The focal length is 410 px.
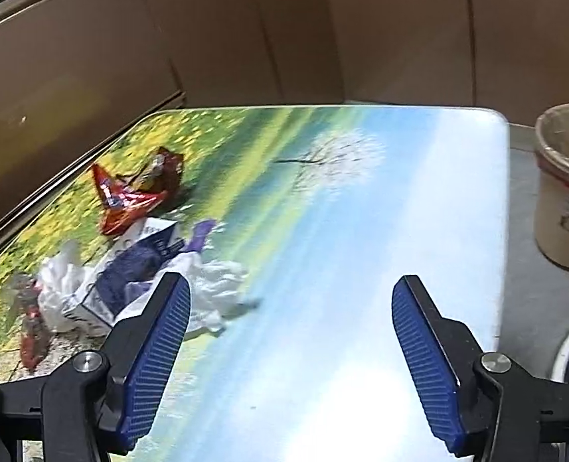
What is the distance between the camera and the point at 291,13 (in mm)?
1012

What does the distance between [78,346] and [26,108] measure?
47.3 centimetres

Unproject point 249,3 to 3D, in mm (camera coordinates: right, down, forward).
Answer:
(-87, -552, 889)

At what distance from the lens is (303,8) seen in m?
1.038

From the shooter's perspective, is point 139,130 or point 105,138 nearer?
point 139,130

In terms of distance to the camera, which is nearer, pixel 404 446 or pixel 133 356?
pixel 133 356

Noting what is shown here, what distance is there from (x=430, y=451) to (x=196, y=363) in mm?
178

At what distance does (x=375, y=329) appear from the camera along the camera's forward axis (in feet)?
0.928

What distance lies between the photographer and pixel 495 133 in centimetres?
40.2

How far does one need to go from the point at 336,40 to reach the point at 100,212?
99.1 centimetres

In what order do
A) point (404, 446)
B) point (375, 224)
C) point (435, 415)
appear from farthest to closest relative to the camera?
point (375, 224)
point (404, 446)
point (435, 415)

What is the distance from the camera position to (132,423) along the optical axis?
7.0 centimetres

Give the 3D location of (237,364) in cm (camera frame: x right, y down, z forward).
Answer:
(-3.4, 9.9, 29.0)

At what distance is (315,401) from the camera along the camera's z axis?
0.254 meters

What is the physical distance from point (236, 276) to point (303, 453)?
0.142 metres

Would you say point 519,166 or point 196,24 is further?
point 519,166

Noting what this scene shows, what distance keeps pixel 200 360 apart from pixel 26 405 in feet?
0.786

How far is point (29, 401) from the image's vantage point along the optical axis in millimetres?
68

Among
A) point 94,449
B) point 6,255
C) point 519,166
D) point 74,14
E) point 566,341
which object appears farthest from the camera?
point 519,166

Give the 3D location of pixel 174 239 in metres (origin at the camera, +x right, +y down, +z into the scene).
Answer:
(-0.103, 0.010, 0.377)

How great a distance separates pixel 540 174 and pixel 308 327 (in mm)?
661

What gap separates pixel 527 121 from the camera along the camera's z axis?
976 mm

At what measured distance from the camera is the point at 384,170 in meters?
0.410
